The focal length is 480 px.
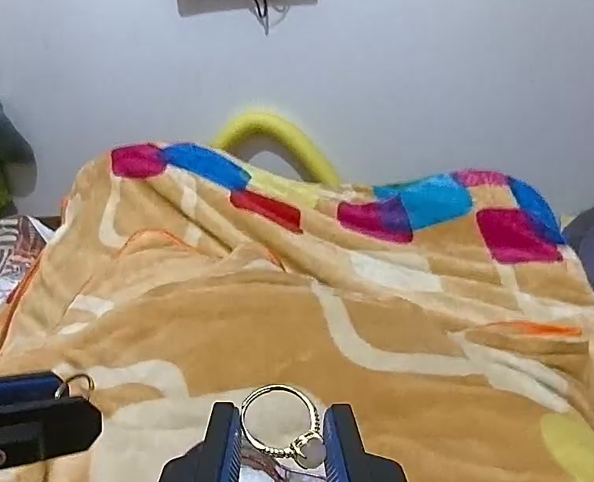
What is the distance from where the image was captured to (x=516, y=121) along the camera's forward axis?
51.49 inches

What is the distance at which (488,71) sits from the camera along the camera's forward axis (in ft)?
4.137

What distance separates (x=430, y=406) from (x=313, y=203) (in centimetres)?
51.2

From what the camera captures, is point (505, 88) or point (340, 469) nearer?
point (340, 469)

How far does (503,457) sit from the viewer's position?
0.258 meters

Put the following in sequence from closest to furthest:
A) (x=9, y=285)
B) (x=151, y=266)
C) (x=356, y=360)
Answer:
(x=356, y=360), (x=151, y=266), (x=9, y=285)

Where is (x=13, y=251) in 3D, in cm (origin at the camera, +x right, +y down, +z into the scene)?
(-63.3, 0.7, 95.8)

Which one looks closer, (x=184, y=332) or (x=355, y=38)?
(x=184, y=332)

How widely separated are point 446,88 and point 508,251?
2.762 ft

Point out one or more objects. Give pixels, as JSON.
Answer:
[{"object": "gold ring", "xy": [282, 421]}]

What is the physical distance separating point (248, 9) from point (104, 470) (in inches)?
52.25

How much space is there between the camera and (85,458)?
0.898 ft

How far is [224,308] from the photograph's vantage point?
38.3 cm

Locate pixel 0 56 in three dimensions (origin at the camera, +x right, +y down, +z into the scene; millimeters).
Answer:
(-1080, -728, 1469)

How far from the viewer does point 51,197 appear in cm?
171.8

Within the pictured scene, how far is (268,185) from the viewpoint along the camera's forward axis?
2.640 ft

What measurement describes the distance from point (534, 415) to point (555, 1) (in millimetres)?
1291

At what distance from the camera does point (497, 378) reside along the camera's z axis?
0.342 meters
